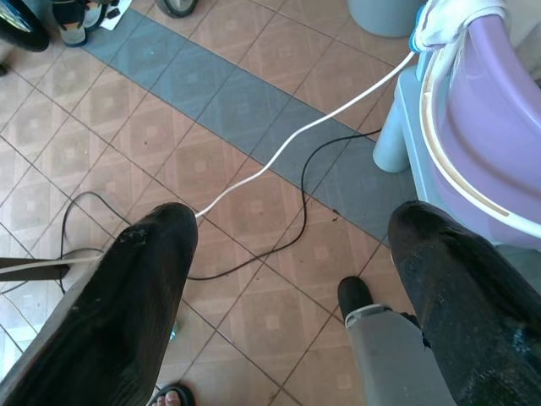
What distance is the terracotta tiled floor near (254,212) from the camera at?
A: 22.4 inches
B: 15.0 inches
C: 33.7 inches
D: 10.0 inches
C
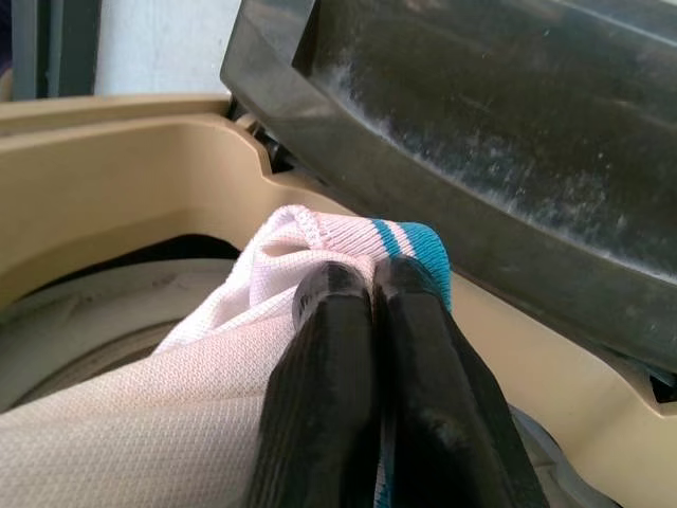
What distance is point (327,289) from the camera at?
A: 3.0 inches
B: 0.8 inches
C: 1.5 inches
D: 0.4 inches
A
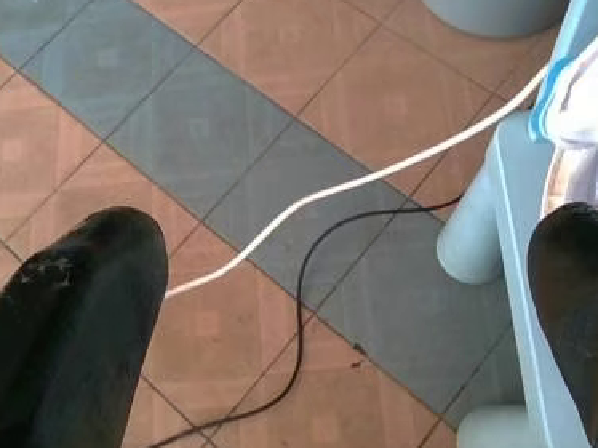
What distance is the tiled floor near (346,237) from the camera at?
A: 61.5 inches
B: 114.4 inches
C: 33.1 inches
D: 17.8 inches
C
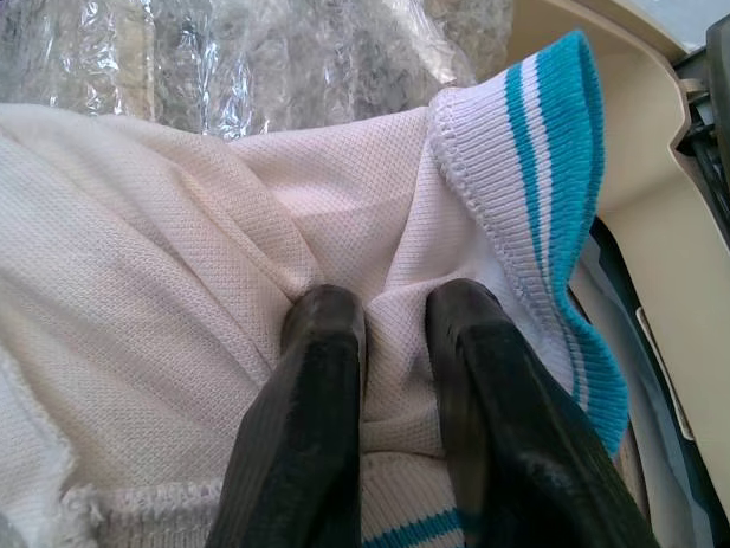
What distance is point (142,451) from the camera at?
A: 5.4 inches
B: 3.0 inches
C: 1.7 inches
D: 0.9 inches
B
